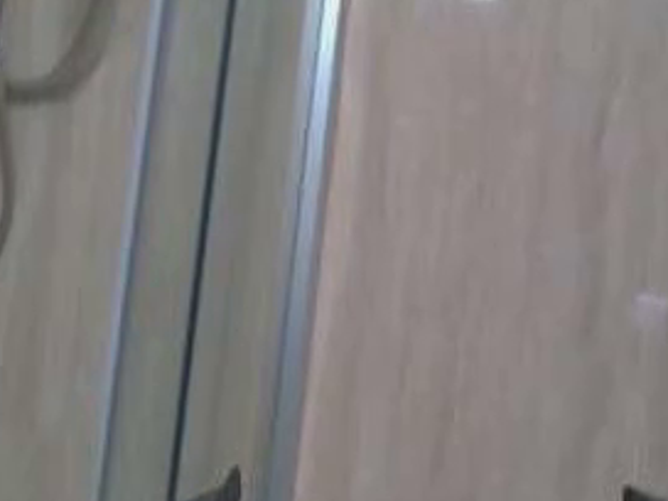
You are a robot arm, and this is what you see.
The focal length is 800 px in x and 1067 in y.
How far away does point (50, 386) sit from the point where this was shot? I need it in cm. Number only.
85.5

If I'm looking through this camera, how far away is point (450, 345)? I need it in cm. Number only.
82.5

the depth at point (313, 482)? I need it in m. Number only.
0.837

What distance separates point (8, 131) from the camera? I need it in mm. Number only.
881

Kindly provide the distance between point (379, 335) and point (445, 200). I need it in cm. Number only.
12.7

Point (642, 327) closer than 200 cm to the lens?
yes

